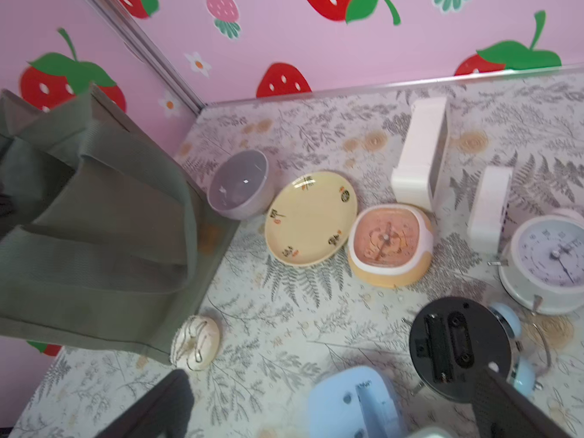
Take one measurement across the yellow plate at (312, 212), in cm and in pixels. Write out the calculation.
Actual span ≈ 14.9 cm
Edges: (292, 265), (328, 172)
Span in pixels = √((328 − 292)² + (265 − 172)²) = 100 px
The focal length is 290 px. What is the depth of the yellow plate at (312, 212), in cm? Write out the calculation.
Depth = focal length × actual span ÷ span in pixels = 290 × 14.9 ÷ 100 = 43.2 cm
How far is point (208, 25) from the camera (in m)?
0.577
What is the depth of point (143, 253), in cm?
33.8
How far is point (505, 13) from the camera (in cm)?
40.6
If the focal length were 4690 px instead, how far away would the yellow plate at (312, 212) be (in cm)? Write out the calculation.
Depth = focal length × actual span ÷ span in pixels = 4690 × 14.9 ÷ 100 = 698.8 cm
